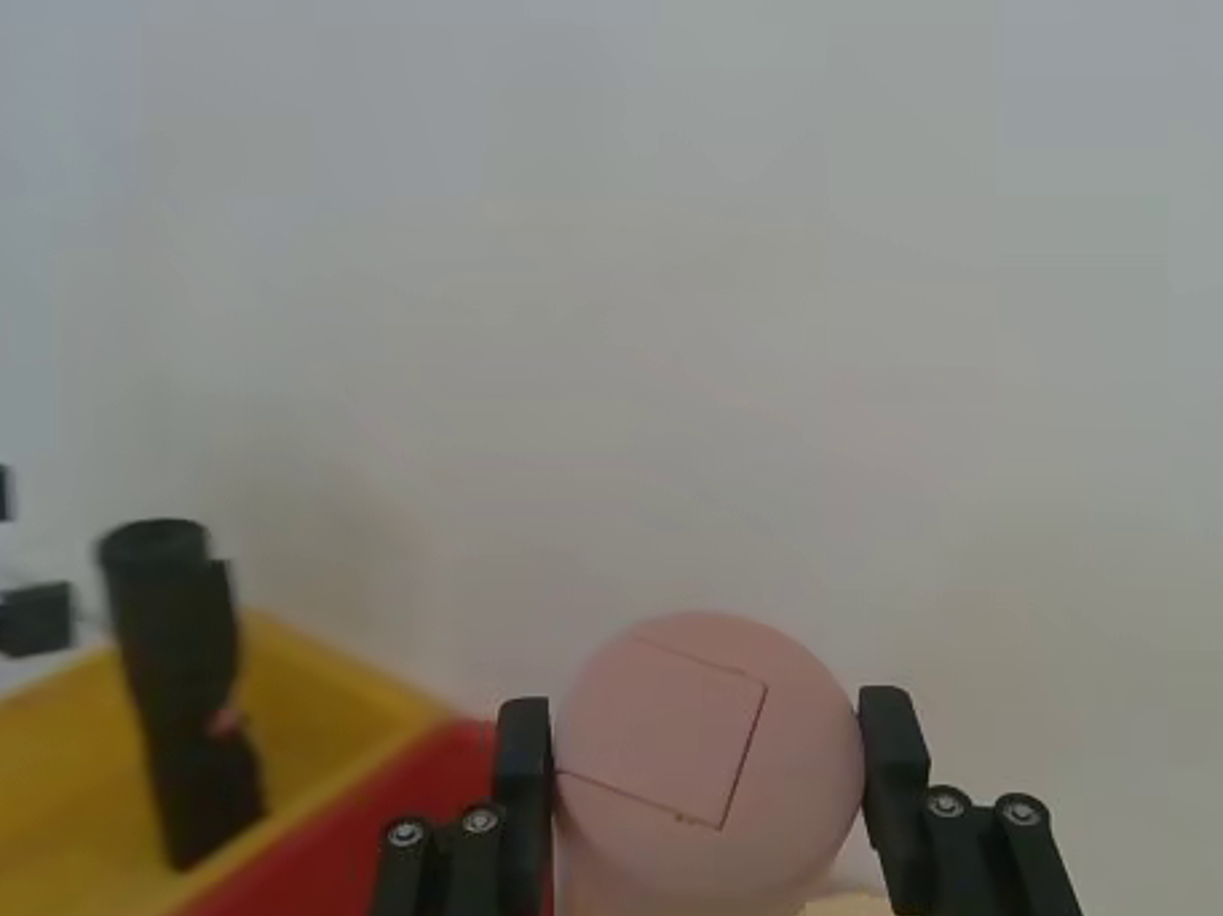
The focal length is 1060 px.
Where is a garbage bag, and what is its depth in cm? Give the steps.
Position in the image: (183, 687)
Endpoints: (135, 701), (237, 678)
Size in the image = sqrt((237 - 135)^2 + (701 - 678)^2) = 105 px
True size ≈ 4.1 cm
Depth = focal length * true size / size in the image = 1060 * 4.1 / 105 = 41.4 cm
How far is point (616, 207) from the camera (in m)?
0.36
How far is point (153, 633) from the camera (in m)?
0.42
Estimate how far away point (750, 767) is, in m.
0.16
